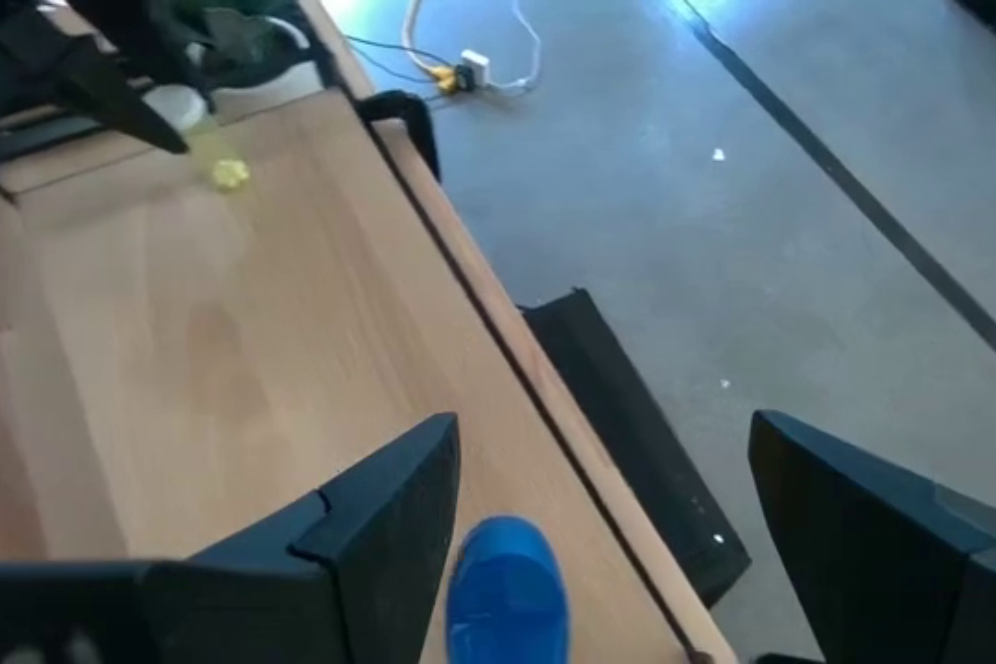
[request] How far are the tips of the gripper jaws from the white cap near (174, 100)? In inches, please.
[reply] Roughly 14.2 in.
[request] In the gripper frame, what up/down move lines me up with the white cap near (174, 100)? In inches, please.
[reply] Up by 2.4 in.
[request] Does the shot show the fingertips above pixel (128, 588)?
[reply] Yes.
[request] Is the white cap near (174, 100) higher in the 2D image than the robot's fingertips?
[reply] Yes.
